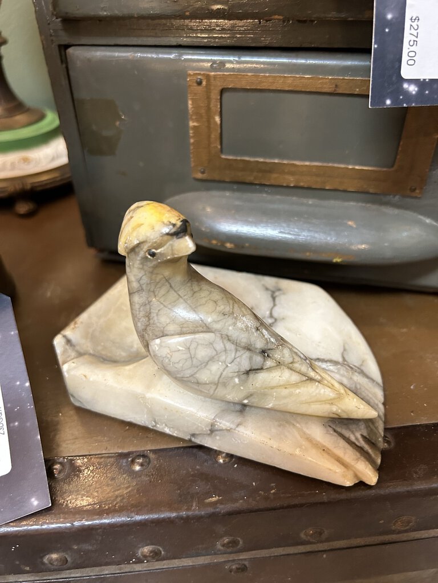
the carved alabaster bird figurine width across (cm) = 3.5
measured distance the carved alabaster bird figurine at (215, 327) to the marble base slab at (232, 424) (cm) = 3.9
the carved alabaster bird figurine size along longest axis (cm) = 10.3
